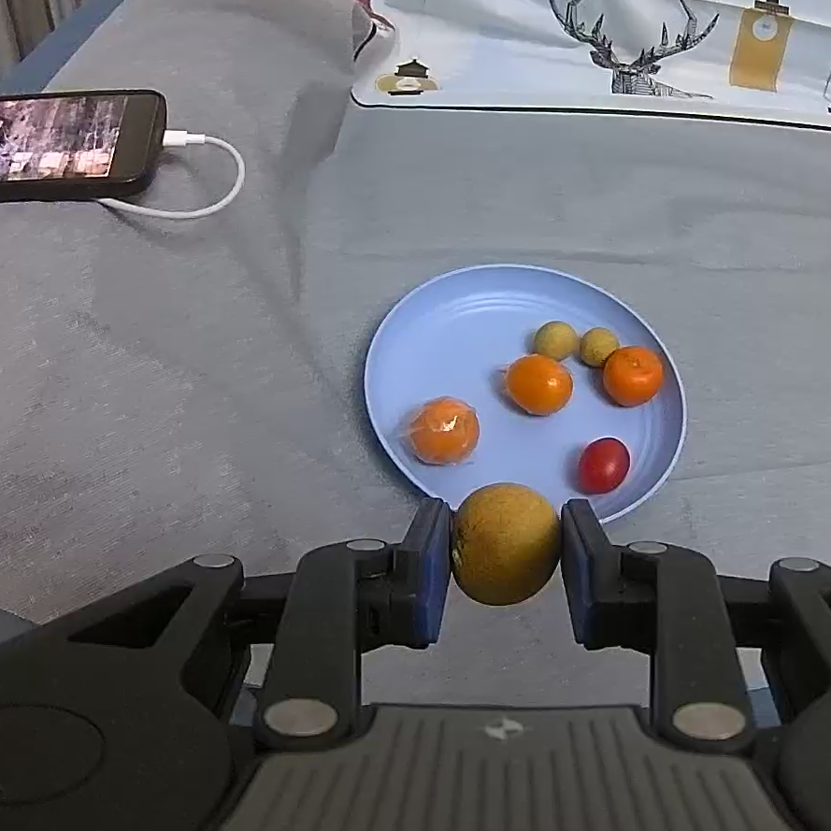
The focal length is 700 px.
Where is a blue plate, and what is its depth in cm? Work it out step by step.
Location: (417, 331)
Edges: (362, 370), (686, 408)
Size in the image = √((686 − 362)² + (408 − 370)²) = 326 px
Real size ≈ 20.1 cm
Depth = focal length × real size / size in the image = 700 × 20.1 / 326 = 43.2 cm
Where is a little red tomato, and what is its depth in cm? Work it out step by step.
Location: (604, 464)
Edges: (597, 494), (608, 438)
Size in the image = √((608 − 597)² + (494 − 438)²) = 57 px
Real size ≈ 3.4 cm
Depth = focal length × real size / size in the image = 700 × 3.4 / 57 = 41.8 cm
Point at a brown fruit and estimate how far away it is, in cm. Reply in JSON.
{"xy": [506, 543], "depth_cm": 12.7}
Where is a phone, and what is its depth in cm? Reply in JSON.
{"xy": [24, 161], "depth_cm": 27.3}
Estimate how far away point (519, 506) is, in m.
0.13
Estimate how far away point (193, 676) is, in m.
0.07
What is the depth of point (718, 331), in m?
0.51
